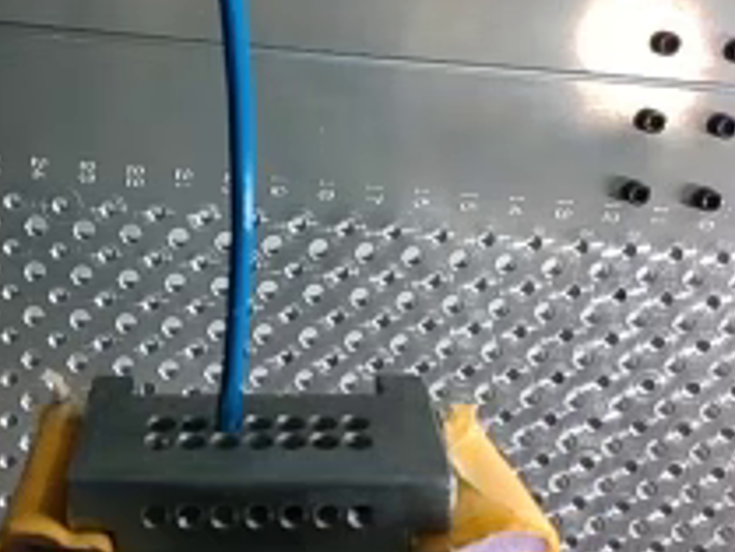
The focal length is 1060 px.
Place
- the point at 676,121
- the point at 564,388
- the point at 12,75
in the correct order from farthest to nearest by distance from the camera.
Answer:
the point at 564,388 → the point at 676,121 → the point at 12,75

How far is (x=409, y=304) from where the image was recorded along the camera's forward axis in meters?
0.463

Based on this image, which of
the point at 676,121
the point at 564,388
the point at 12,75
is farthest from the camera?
the point at 564,388

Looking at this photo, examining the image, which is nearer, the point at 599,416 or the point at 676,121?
the point at 676,121

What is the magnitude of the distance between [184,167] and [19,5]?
0.091 metres

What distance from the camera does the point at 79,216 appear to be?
1.419 ft

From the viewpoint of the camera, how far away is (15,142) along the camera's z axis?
42.0cm

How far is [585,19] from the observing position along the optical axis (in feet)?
1.428

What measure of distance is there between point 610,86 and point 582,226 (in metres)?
0.059

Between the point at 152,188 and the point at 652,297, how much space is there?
0.219 metres

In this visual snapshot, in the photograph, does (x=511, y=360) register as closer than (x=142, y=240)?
No

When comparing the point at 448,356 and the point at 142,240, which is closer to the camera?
the point at 142,240

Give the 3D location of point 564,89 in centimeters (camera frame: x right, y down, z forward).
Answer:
(7.9, -7.5, 44.2)

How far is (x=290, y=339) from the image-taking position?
459 mm

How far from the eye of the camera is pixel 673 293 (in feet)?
1.557

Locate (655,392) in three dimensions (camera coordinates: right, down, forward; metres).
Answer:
(0.126, 0.051, 0.487)

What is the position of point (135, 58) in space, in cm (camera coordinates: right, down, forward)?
(-9.2, -8.7, 41.7)

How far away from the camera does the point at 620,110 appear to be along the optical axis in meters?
0.448

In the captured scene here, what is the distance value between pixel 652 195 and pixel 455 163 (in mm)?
84

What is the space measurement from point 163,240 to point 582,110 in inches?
7.08

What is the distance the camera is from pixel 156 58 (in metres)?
0.418

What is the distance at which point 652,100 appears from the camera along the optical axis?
44.8cm

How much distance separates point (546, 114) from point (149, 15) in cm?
16.5
